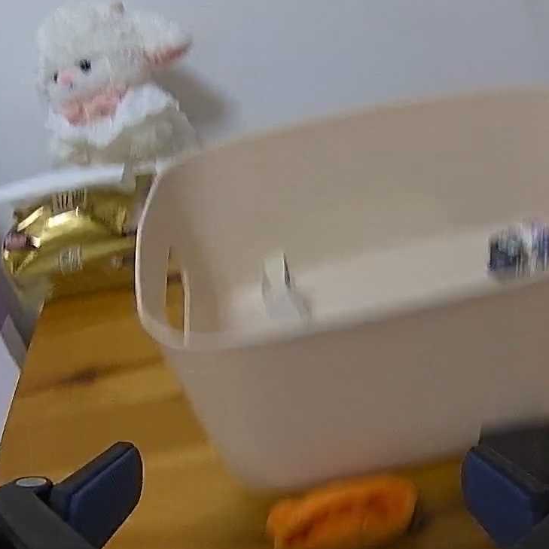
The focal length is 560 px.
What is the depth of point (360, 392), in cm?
21.7
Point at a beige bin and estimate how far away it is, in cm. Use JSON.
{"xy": [413, 350], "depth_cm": 20.4}
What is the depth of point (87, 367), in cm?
37.9
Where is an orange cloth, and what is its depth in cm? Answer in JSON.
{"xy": [355, 513], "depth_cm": 23.4}
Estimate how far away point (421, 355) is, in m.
0.206
